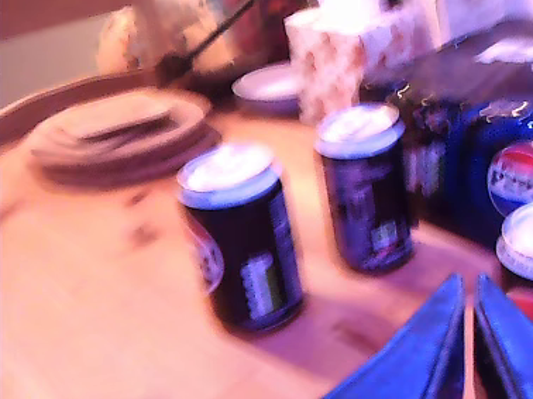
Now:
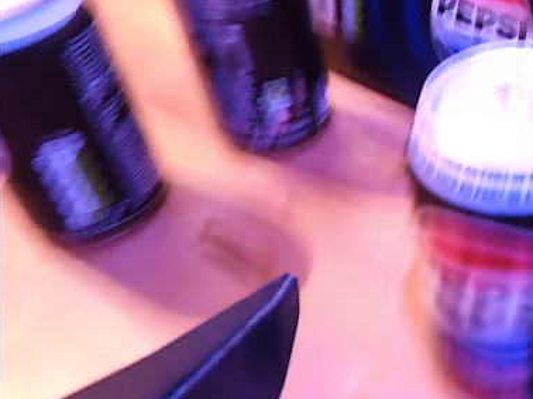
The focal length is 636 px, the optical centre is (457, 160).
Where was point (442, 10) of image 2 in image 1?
[494, 178]
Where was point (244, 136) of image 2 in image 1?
[360, 261]
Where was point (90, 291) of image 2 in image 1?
[266, 364]
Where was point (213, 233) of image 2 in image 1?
[343, 325]
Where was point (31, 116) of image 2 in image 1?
[247, 242]
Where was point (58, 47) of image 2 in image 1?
[271, 199]
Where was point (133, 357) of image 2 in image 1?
out of view
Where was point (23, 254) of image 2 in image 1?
[212, 342]
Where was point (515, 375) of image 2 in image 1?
out of view
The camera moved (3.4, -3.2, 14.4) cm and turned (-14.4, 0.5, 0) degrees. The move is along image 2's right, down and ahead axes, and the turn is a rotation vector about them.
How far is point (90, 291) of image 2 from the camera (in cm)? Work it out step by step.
Match in image 1: (266, 364)
Lens distortion: small
Without the rotation = (266, 364) rotated by (14.4, -0.5, 0) degrees = (269, 198)
Shift in x = 269 - 90 = 179 px
Pixels from centre = 269 - 457 = -188 px
Depth = (focal length * move right - pixels from centre * move ahead) / shift = (636 * 3.4 - (-188) * 14.4) / 179 = (2162.4 - (-2707.2)) / 179 = 4869.6 / 179 = 27.2 cm
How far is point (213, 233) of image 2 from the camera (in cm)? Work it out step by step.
Match in image 1: (343, 325)
Lens distortion: small
Without the rotation = (343, 325) rotated by (14.4, -0.5, 0) degrees = (341, 162)
Shift in x = 341 - 213 = 128 px
Pixels from centre = 341 - 457 = -116 px
Depth = (focal length * move right - pixels from centre * move ahead) / shift = (636 * 3.4 - (-116) * 14.4) / 128 = (2162.4 - (-1670.4)) / 128 = 3832.8 / 128 = 29.9 cm
